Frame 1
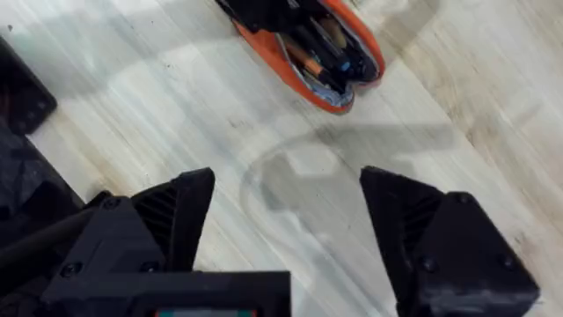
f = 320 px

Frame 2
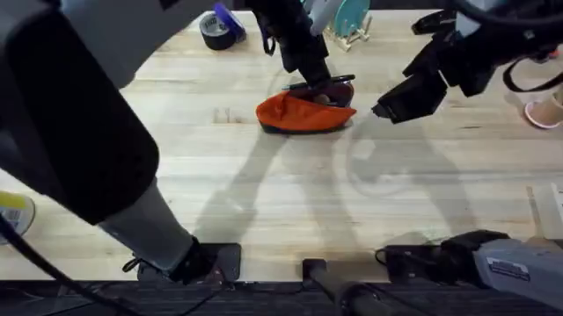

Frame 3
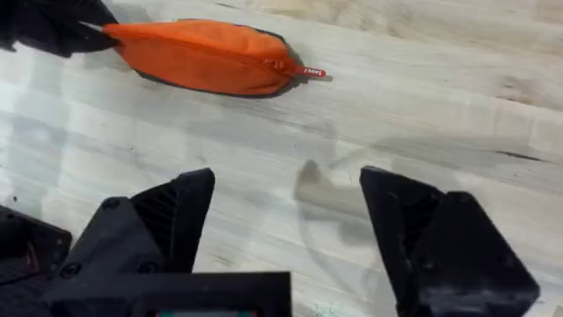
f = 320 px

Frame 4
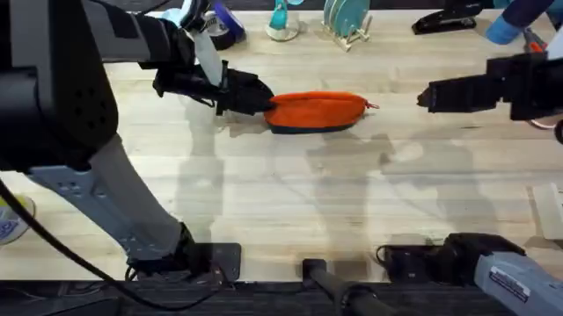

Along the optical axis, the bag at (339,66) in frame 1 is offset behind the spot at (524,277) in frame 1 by 267 mm.
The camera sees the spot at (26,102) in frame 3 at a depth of 508 mm.
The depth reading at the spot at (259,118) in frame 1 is 416 mm.
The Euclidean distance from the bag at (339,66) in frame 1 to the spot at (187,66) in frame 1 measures 196 mm.
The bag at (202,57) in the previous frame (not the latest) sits 355 mm from the camera.
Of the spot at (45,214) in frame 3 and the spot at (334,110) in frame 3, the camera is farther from the spot at (45,214) in frame 3.
